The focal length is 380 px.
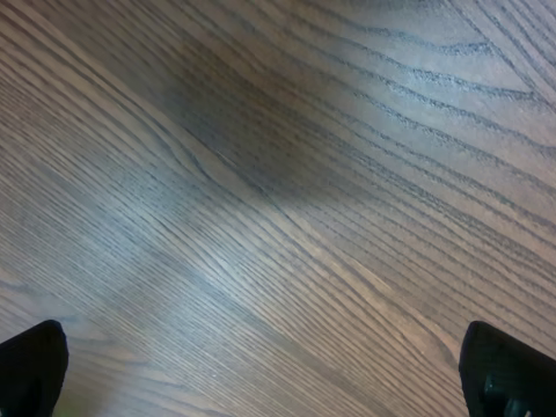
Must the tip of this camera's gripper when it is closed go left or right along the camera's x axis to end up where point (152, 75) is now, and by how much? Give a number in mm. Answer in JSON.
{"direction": "left", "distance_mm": 56}

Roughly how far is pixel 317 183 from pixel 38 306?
0.697 feet

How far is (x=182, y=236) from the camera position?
22.2cm

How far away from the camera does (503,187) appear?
0.652 feet

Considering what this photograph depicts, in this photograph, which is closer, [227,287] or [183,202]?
[183,202]

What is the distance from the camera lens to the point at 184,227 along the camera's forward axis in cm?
22.0

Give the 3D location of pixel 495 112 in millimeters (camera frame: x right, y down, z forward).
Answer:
(103, -45, 184)

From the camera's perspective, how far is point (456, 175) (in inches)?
7.78

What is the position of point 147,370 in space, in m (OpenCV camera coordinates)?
(-0.097, 0.120, 0.273)

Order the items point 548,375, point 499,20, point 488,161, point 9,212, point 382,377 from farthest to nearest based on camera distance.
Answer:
point 382,377 > point 9,212 > point 488,161 > point 499,20 > point 548,375

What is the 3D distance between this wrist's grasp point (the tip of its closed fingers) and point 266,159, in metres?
0.120

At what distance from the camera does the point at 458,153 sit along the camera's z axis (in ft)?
0.633

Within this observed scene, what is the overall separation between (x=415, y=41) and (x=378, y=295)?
0.141m

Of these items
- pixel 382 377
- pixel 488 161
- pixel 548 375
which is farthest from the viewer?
pixel 382 377

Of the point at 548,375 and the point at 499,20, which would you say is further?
the point at 499,20

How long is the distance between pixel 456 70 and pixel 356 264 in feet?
0.371

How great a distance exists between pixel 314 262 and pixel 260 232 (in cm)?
3.7

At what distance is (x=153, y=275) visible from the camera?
0.235 m

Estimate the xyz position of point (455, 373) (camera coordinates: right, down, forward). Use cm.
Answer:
(4.2, 3.9, 9.2)

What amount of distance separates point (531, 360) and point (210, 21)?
0.172 meters

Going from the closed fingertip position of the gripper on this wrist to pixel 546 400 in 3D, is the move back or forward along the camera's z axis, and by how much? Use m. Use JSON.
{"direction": "back", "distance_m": 0.028}

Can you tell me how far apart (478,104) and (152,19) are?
16.0 centimetres

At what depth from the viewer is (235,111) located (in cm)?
19.0

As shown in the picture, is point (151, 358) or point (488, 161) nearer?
point (488, 161)

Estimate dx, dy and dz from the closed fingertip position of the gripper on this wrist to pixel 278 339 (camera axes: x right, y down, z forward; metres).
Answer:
(0.007, 0.054, 0.157)

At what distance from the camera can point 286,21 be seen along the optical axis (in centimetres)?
17.2

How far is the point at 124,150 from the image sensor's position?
0.202m
